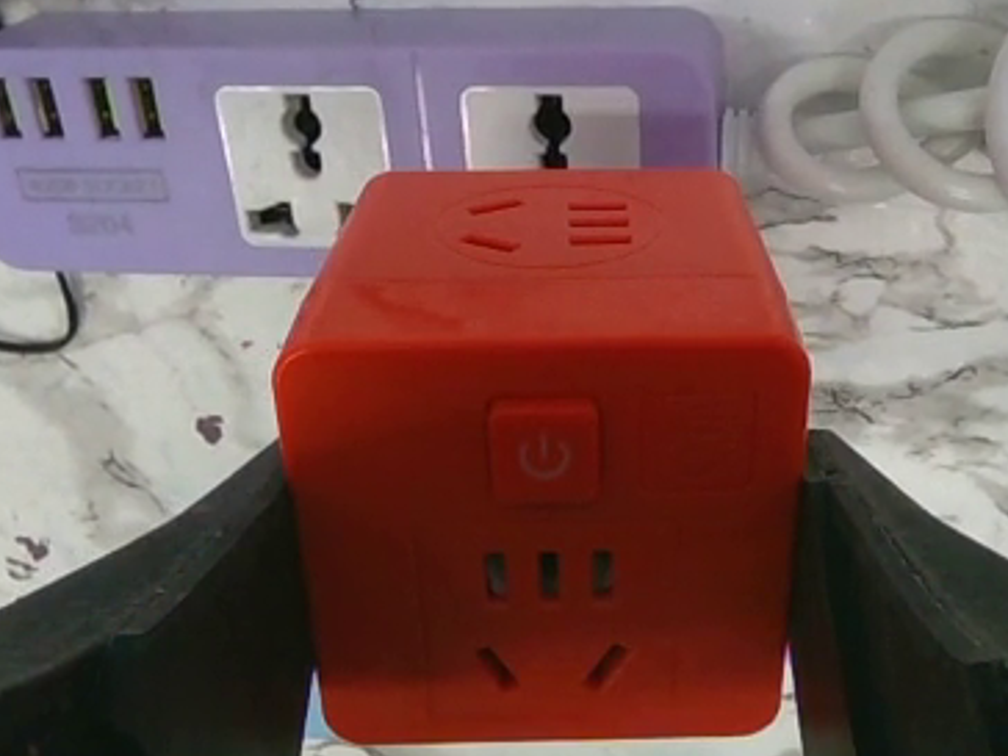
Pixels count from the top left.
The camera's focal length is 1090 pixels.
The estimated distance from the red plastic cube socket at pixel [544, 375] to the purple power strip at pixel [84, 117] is 149 mm.
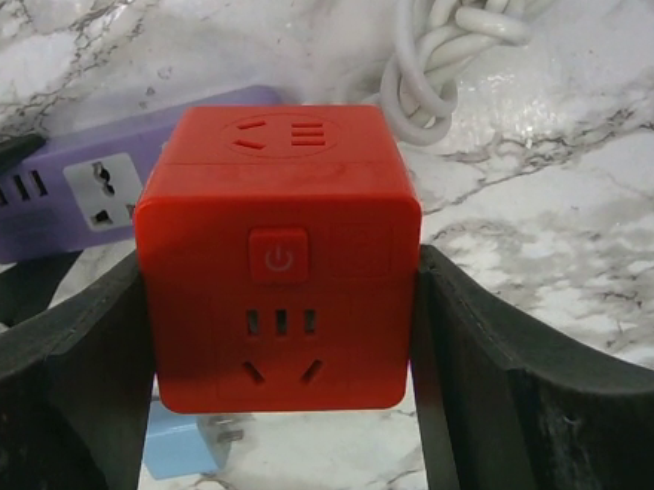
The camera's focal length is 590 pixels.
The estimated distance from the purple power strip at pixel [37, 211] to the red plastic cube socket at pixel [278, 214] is 197 mm.
